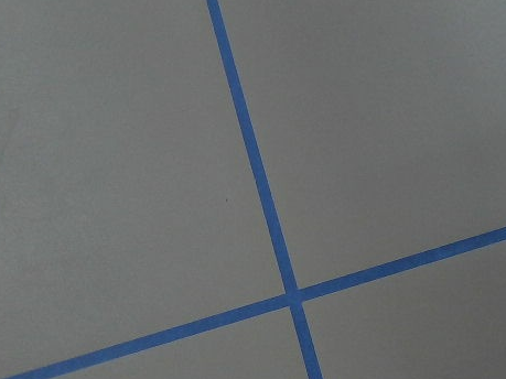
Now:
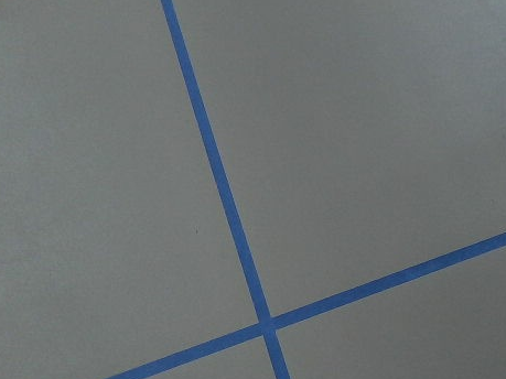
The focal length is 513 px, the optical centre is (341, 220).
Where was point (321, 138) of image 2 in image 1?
[355, 111]
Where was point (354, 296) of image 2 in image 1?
[382, 273]
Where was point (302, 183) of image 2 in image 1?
[334, 156]
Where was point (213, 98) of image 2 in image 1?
[247, 66]
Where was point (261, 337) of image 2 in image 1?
[288, 308]
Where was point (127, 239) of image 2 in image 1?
[156, 204]
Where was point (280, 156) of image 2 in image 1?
[313, 128]
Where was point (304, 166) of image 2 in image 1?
[337, 140]
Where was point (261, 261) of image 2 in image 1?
[290, 233]
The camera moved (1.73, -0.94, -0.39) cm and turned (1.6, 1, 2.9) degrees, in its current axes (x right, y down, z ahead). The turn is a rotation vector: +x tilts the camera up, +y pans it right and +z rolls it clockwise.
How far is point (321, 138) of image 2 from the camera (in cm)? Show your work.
Same point in image 1: (355, 111)
Lens distortion: small
Without the rotation = (355, 111) rotated by (-1.6, -1, -2.9) degrees = (341, 126)
Disparity in x = 341 - 321 = 20 px
Pixels from centre = 341 - 341 = 0 px
Depth = (focal length * move right - pixels from centre * move ahead) / disparity = (513 * 1.73 - 0 * (-0.39)) / 20 = (887.49 - 0) / 20 = 887.49 / 20 = 44.4 cm
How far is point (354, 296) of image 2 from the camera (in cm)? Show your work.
Same point in image 1: (382, 273)
Lens distortion: small
Without the rotation = (382, 273) rotated by (-1.6, -1, -2.9) degrees = (376, 286)
Disparity in x = 376 - 354 = 22 px
Pixels from centre = 376 - 341 = 35 px
Depth = (focal length * move right - pixels from centre * move ahead) / disparity = (513 * 1.73 - 35 * (-0.39)) / 22 = (887.49 - (-13.65)) / 22 = 901.14 / 22 = 41.0 cm
